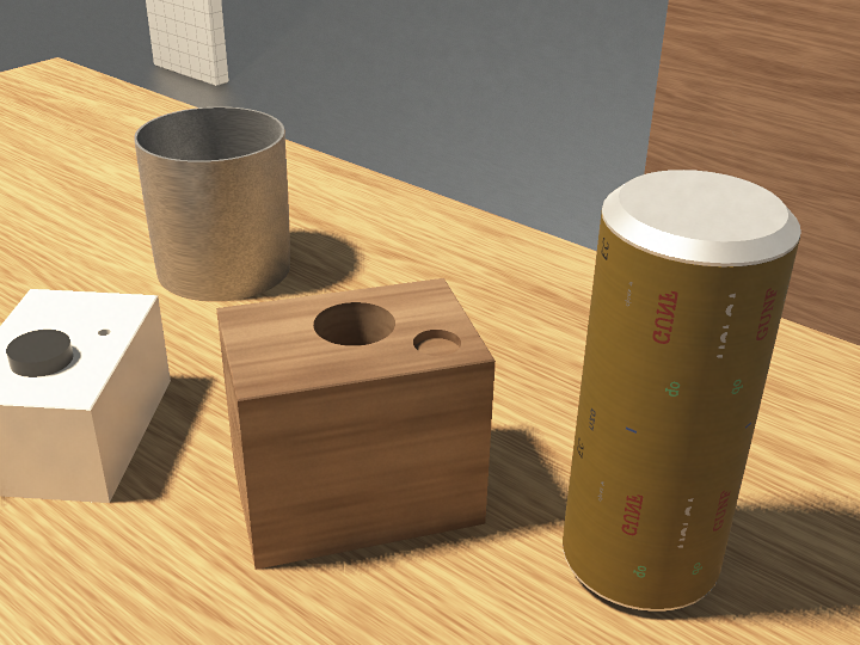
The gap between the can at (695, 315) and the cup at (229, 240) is 20.5 centimetres.
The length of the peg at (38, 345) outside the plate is 0.6 centimetres.
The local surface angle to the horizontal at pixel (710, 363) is 90°.
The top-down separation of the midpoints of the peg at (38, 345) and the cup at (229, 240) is 15.1 centimetres.
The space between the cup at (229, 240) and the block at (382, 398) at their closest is 12.2 centimetres.
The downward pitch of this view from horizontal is 32°.
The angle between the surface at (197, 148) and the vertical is 0°.
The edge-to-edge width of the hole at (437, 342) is 1.6 centimetres.
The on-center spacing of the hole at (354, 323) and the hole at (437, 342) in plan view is 3.0 centimetres.
